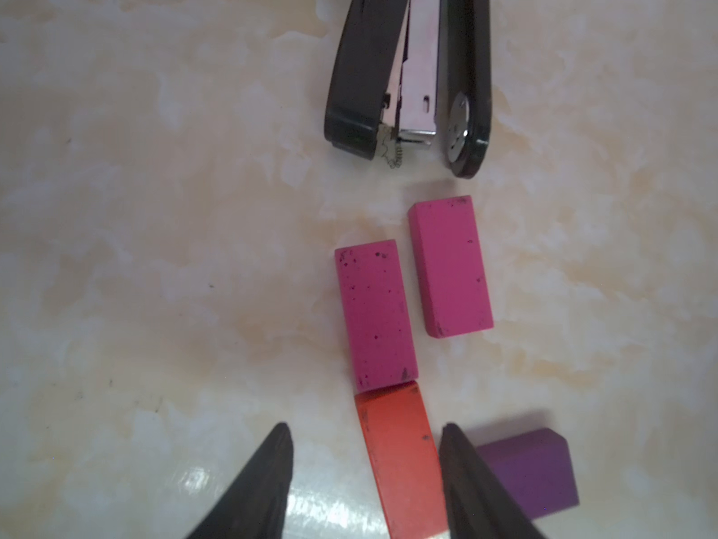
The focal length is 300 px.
**Guess how far the purple block @ (531,471) is from the lens. Use millimeters. Roughly is fine. Just the number.**
137

**Calculate the distance from the black stapler @ (410,78) to the spot at pixel (47,195). Use millimeters. Roughly is fine. Just the number.**
174

**In the actual world, the red block @ (404,467) is how far from the purple block @ (531,471) in millimeters? Roughly is fine. Just the number.**
60

**closer one? the spot at pixel (714,291) / the spot at pixel (50,478)**
spot at pixel (50,478)

**Check: the spot at pixel (67,520) nearer than 71 mm to camera? True or false?**
false

**what depth is the black stapler @ (410,78) at
Use millimeters. Roughly is fine. Just the number.**
136

